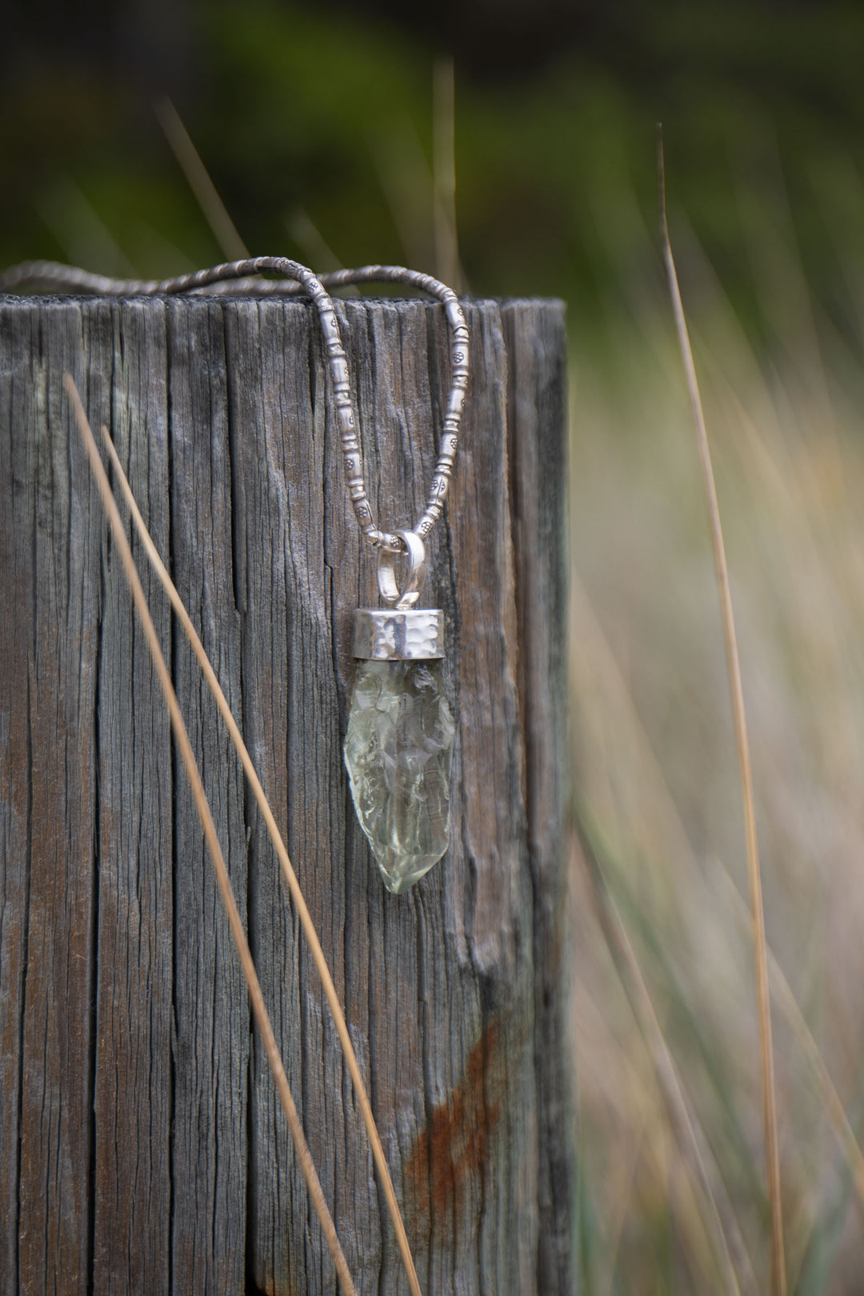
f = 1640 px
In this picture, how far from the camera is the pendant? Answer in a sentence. Seen from the camera, the pendant lies at a depth of 24.0 cm.
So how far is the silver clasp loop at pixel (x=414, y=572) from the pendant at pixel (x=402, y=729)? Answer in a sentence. From the silver clasp loop at pixel (x=414, y=572) to the pendant at pixel (x=402, y=729) it is 2.3 cm.
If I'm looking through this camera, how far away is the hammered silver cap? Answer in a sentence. The hammered silver cap has a depth from the camera of 23.6 cm.
